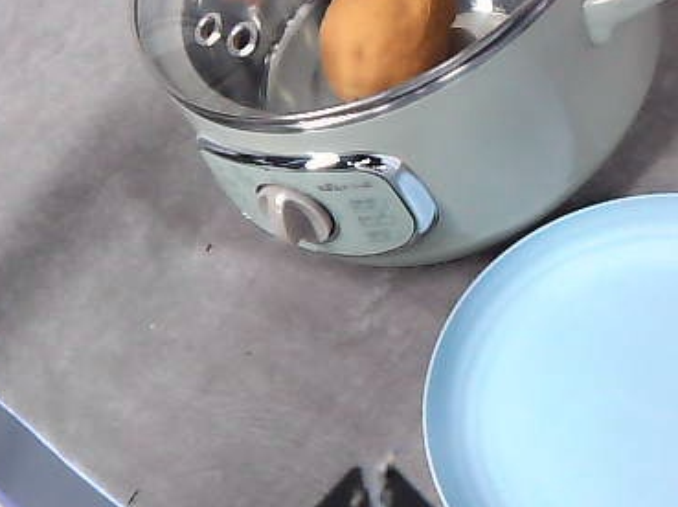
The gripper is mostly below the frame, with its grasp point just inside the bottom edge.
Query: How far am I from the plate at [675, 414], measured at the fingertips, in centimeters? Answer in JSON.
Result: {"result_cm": 26.6}
